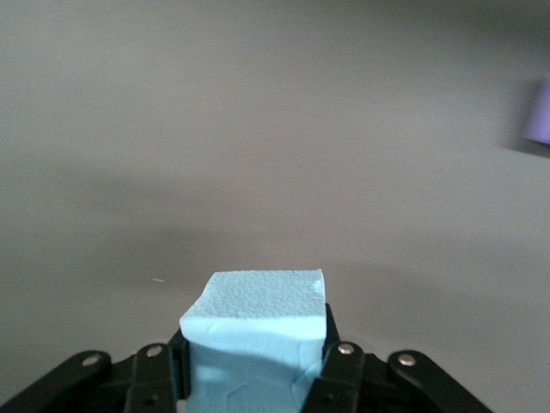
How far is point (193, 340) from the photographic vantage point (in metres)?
0.125

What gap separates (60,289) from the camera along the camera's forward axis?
368 millimetres

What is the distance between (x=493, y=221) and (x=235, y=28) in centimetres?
31.7

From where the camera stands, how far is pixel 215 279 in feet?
0.515

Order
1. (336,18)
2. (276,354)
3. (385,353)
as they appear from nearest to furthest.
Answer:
(276,354) < (336,18) < (385,353)

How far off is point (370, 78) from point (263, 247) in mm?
196

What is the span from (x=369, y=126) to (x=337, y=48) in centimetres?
7.8

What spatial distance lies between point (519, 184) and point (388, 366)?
30.8 centimetres

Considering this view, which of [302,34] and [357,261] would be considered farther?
[357,261]

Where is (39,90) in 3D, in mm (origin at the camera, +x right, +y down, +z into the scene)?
(-233, -115, 324)

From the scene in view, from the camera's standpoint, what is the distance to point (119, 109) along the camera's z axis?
32.5 centimetres

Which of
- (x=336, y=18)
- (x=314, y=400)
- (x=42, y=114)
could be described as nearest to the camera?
(x=314, y=400)

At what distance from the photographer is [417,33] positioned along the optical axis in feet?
0.993

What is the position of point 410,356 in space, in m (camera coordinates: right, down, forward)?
(0.044, 0.049, 0.109)

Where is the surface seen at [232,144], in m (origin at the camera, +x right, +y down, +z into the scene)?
(-0.044, -0.063, 0.329)

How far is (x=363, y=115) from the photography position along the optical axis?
0.319 meters

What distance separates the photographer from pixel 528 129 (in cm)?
31.6

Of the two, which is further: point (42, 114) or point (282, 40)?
point (42, 114)

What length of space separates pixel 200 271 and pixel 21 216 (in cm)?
19.9

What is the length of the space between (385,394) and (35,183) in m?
0.383

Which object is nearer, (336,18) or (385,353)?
(336,18)

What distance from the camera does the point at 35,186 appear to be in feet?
1.128

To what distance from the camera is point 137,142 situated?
0.331m
